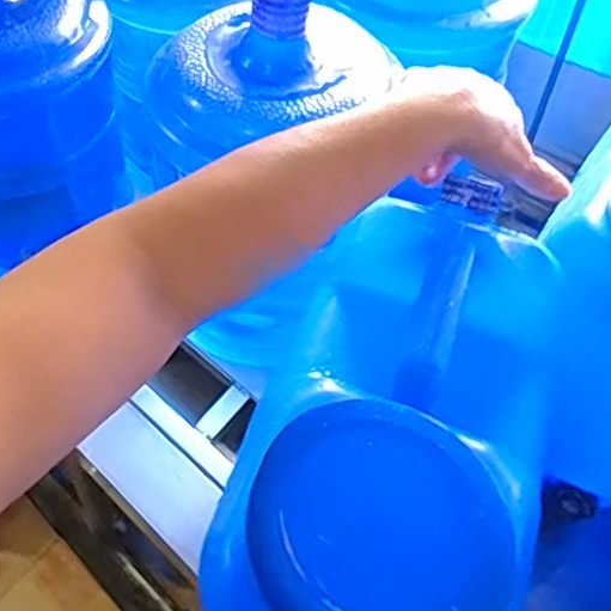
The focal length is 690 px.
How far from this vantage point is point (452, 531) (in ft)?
1.20

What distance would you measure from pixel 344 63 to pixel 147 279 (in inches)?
15.67

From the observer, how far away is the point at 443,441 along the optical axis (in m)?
0.39

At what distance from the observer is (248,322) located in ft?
2.82

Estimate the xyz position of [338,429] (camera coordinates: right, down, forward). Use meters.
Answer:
(0.014, 0.061, 0.389)

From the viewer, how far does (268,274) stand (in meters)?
0.36

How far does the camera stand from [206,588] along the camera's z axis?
425mm

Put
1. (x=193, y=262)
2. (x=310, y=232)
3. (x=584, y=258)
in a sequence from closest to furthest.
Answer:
(x=193, y=262), (x=310, y=232), (x=584, y=258)

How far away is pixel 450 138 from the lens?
0.41 metres

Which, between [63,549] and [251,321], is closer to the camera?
[251,321]

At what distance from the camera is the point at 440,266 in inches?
17.94

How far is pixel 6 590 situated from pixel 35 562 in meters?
0.07

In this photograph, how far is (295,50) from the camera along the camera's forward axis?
604 mm

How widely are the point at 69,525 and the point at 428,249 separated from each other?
4.153 feet

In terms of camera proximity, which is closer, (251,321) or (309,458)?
(309,458)

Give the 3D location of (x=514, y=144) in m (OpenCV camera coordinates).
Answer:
(0.126, -0.102, 0.446)

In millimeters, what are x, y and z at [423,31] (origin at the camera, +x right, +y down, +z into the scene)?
(125, -292, 732)

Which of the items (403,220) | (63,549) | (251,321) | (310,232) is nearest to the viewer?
(310,232)

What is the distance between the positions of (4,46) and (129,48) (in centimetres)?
21.4

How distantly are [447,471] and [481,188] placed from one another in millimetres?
201

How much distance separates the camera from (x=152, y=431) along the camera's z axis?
2.793 ft

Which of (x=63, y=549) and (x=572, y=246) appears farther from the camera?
(x=63, y=549)

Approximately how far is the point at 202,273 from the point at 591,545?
60.4 centimetres
